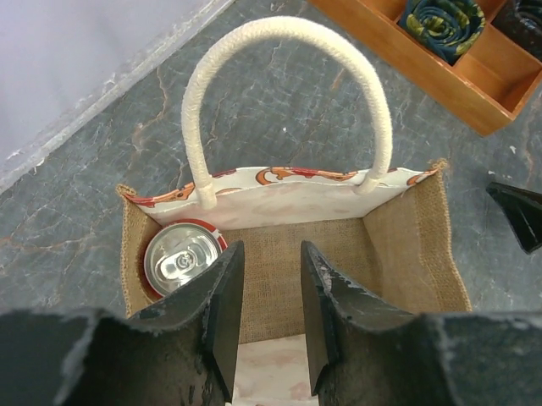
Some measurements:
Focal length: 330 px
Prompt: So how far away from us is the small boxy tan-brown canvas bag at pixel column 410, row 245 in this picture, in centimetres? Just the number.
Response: 25.1

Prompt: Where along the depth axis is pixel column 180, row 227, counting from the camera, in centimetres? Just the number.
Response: 23.5

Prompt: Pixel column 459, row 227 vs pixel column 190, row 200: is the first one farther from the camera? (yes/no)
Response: Yes.

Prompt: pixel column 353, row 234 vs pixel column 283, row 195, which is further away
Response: pixel column 353, row 234

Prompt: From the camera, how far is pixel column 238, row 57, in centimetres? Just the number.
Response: 39.5

